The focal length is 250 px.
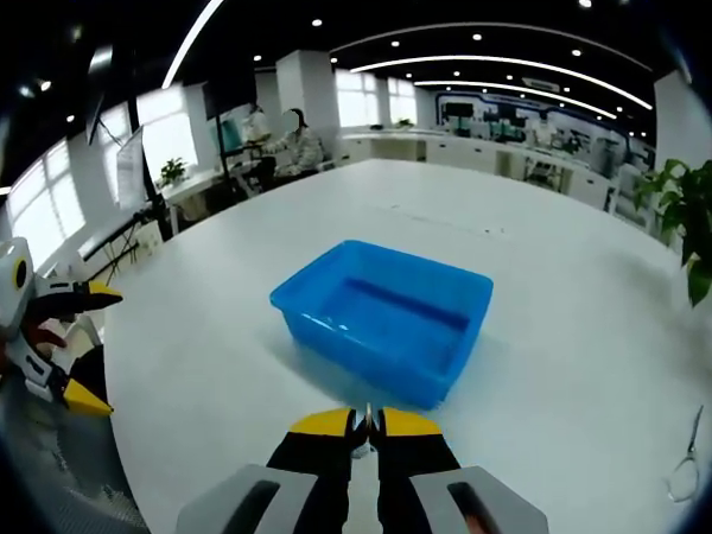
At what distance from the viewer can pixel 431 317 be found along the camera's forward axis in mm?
236

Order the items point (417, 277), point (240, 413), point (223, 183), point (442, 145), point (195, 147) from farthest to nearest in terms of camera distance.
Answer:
point (195, 147), point (442, 145), point (223, 183), point (417, 277), point (240, 413)

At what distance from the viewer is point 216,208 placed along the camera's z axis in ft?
7.450

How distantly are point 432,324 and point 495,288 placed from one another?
105mm

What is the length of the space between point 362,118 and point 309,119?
6.882 feet

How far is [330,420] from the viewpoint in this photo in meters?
0.085

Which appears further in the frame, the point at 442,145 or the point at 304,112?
the point at 304,112

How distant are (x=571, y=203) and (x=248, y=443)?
93.3 centimetres

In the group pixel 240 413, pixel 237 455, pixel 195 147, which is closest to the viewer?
pixel 237 455

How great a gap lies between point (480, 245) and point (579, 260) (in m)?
0.195

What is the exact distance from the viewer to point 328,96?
11.917ft

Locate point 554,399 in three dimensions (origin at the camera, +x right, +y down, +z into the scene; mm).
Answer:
(166, 107, 139)

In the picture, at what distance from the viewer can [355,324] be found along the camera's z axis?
24.0 centimetres

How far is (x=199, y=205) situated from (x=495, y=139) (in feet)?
17.477

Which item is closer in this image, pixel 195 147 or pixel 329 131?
pixel 329 131

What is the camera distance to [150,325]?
0.265 meters

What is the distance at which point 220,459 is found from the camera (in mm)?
128

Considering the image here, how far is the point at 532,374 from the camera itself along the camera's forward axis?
0.543 feet

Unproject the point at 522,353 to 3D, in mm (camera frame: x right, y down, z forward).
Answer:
(155, 77, 186)

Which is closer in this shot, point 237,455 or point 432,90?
point 237,455

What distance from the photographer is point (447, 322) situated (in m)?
0.228

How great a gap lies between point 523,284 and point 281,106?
464.4 cm

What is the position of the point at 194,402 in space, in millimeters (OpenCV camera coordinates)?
(-151, 121, 171)
